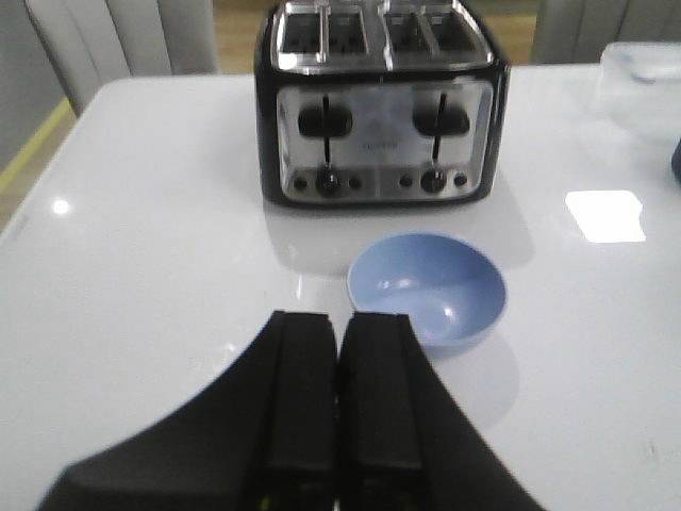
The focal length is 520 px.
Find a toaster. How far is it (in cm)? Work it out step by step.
Position in the image: (381, 93)
Endpoints: (256, 102), (504, 102)
Span in the image = 504 - 256 = 248 px
True span ≈ 24.5 cm
Distance = focal length · true span / span in the image = 520 · 24.5 / 248 = 51.4 cm
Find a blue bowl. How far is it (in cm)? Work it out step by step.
Position in the image: (431, 277)
Endpoints: (364, 251), (495, 321)
Span in the image = √((495 - 364)² + (321 - 251)²) = 149 px
True span ≈ 12.9 cm
Distance = focal length · true span / span in the image = 520 · 12.9 / 149 = 45.0 cm
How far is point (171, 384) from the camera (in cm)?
43.4
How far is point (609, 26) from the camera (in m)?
1.597
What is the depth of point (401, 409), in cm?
8.3
